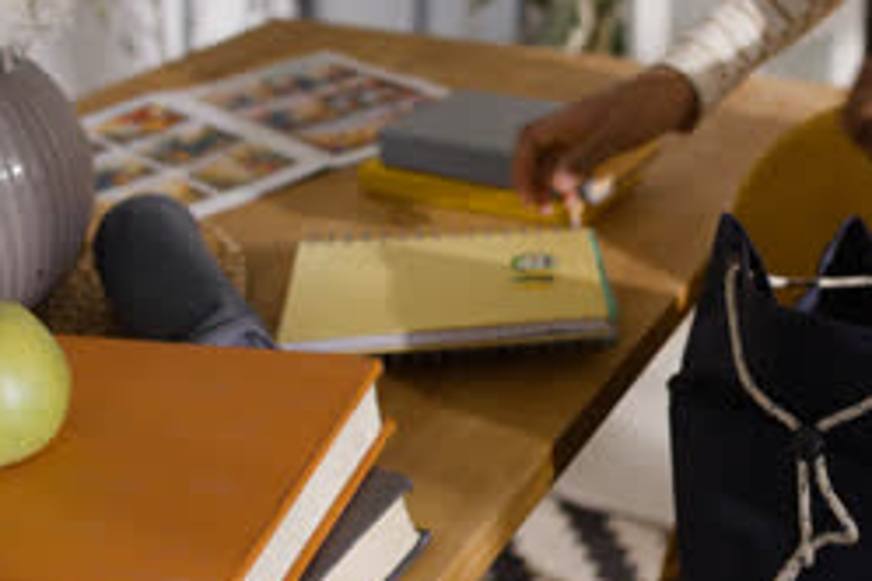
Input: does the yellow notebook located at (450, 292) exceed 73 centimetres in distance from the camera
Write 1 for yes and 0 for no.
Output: 1
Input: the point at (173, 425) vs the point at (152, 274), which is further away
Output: The point at (152, 274).
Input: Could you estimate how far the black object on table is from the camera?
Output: 105.1 centimetres.
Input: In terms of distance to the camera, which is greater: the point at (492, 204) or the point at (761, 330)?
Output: The point at (492, 204).
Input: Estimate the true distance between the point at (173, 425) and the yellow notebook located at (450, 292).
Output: 24.3 centimetres.
